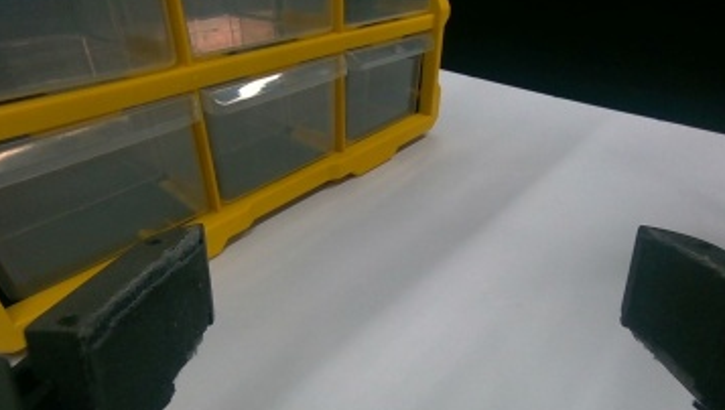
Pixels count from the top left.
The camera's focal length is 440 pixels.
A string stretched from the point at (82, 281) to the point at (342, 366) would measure fifteen centimetres.
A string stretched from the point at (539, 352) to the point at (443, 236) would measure eleven centimetres.
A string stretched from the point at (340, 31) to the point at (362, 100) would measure seven centimetres.
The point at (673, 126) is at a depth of forty-eight centimetres.
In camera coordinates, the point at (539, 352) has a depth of twenty-three centimetres.
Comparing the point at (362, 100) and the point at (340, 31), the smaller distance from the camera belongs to the point at (340, 31).
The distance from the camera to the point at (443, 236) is thirty-two centimetres.
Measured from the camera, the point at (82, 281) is twenty-four centimetres away.
